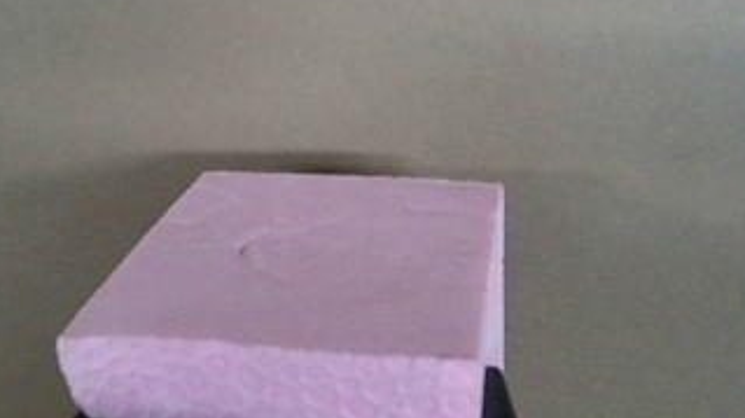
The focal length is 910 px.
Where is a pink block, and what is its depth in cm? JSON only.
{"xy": [286, 353], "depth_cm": 12.0}
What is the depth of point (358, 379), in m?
0.119
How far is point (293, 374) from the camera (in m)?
0.121
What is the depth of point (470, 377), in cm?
11.7
